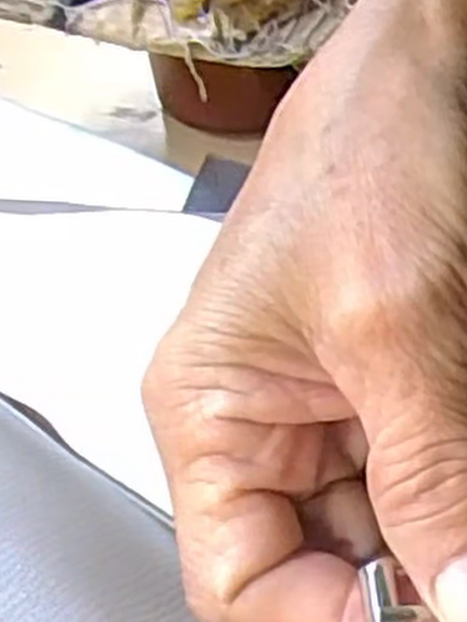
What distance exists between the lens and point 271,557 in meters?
0.15

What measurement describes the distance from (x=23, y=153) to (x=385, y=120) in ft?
0.90

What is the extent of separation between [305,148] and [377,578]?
0.221ft

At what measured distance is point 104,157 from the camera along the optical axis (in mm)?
384

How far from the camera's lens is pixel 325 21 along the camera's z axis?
1.115ft

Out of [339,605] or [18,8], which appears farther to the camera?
[18,8]

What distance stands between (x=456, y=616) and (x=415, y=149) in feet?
0.23

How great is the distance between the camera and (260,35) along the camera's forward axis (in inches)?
13.25

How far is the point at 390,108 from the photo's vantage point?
14.6 centimetres

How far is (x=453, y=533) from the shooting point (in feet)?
0.44

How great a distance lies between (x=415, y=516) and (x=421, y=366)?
22mm

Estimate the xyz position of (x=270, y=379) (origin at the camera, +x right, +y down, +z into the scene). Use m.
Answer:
(0.006, 0.011, 0.148)

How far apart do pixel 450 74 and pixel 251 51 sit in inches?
7.51

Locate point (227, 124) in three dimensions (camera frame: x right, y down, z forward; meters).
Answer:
(-0.001, -0.079, 0.408)

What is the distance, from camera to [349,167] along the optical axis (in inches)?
5.67

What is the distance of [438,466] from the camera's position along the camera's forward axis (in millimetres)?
134

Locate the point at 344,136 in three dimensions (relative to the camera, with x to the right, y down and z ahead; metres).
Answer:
(0.017, -0.027, 0.147)

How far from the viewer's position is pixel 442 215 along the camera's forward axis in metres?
0.14
